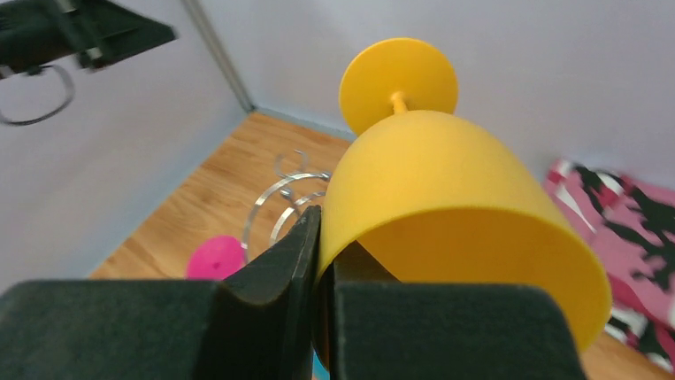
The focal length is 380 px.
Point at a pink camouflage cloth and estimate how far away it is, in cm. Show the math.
Location: (647, 227)
Endpoints: (610, 334), (656, 187)
Size in pixels = sqrt((656 - 610)**2 + (334 - 187)**2) = 154 px
True size ~ 21.3 cm
Distance from the camera = focal length * true size / size in pixels = 380 * 21.3 / 154 = 52.6 cm
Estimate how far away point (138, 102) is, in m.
0.852
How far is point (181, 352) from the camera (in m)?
0.030
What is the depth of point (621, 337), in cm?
48.4
